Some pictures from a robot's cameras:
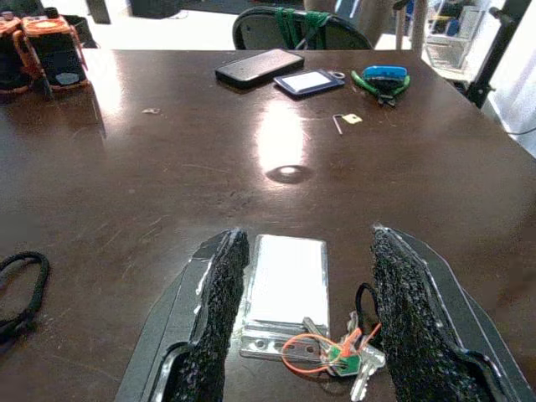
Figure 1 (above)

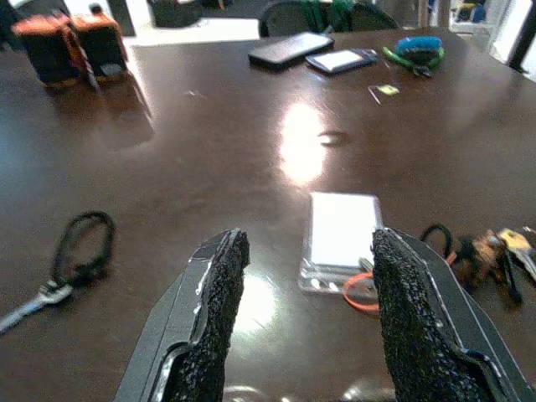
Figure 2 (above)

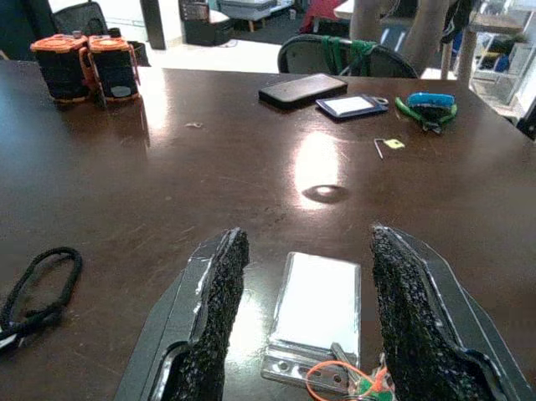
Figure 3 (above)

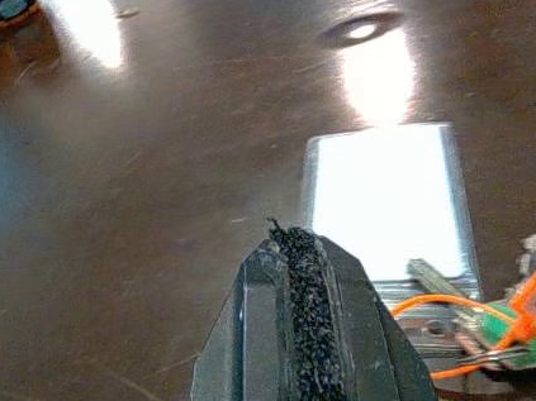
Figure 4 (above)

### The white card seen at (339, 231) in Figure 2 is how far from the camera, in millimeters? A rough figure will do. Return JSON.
{"value_mm": 276}

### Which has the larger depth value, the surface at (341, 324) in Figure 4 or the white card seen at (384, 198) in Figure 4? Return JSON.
{"value": "white card seen at (384, 198) in Figure 4"}

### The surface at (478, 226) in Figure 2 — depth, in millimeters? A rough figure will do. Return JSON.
{"value_mm": 271}

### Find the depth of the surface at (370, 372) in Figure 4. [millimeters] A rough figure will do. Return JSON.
{"value_mm": 73}

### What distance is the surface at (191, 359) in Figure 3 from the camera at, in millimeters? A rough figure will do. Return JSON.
{"value_mm": 66}

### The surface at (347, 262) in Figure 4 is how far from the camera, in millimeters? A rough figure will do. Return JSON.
{"value_mm": 94}

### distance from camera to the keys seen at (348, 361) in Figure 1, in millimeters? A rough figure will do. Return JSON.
{"value_mm": 223}

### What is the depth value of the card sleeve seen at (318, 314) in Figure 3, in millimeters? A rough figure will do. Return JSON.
{"value_mm": 249}

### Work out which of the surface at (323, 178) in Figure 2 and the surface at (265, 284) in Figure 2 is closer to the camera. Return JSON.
{"value": "surface at (265, 284) in Figure 2"}

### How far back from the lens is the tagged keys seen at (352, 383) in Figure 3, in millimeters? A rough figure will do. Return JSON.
{"value_mm": 210}

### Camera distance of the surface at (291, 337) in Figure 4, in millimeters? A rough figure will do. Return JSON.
{"value_mm": 77}

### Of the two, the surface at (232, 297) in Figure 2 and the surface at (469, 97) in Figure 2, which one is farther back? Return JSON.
{"value": "surface at (469, 97) in Figure 2"}

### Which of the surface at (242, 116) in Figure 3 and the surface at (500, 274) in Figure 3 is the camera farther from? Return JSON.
{"value": "surface at (242, 116) in Figure 3"}

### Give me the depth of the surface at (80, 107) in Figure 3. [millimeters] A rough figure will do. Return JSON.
{"value_mm": 543}

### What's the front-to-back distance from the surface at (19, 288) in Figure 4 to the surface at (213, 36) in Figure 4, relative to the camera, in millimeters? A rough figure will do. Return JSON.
{"value_mm": 138}

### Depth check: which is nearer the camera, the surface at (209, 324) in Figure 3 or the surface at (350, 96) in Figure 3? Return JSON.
{"value": "surface at (209, 324) in Figure 3"}

